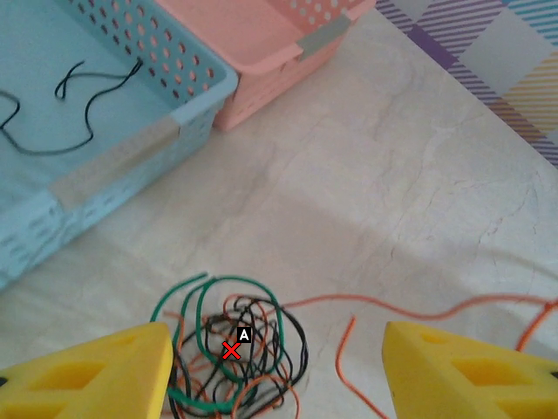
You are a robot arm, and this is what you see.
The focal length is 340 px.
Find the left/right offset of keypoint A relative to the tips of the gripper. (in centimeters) Left 3.0 cm.
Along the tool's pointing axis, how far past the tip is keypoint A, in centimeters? 10.3 cm.
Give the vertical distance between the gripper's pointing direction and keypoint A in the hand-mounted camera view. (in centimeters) Down 12.0 cm.
